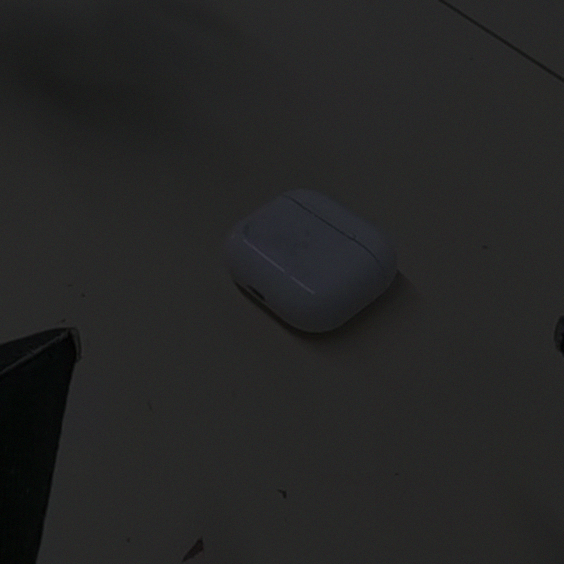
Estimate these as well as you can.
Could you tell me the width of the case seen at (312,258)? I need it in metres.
roughly 0.049m
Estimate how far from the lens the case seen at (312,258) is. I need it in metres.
Approximately 0.208m.
